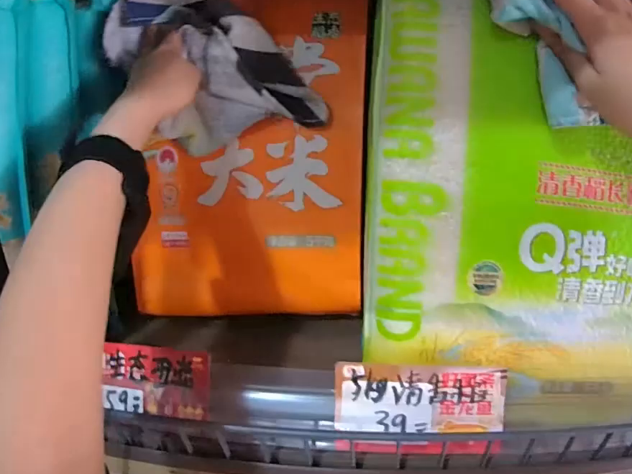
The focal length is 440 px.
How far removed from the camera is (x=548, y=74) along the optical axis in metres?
0.241

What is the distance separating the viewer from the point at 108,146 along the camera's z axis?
25.2 centimetres

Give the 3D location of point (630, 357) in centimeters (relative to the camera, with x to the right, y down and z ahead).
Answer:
(23.8, 8.7, 26.6)

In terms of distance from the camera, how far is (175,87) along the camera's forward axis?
319 mm

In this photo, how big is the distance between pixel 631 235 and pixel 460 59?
6.76 inches

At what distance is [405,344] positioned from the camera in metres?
0.302

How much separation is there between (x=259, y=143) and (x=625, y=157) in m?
0.307

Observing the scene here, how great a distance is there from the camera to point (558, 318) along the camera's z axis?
0.900 feet

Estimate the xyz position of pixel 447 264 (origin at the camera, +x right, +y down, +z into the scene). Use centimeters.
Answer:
(8.7, 1.7, 28.7)

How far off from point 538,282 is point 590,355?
0.244ft

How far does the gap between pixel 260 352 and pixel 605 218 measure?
322 millimetres

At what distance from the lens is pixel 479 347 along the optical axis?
0.952 ft

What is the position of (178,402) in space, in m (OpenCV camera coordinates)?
(-0.110, 0.122, 0.315)

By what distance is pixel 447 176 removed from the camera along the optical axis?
279 mm

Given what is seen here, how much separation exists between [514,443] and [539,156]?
0.663ft

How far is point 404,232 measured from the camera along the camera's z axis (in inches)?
11.42

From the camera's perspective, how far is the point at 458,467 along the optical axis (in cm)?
27.0
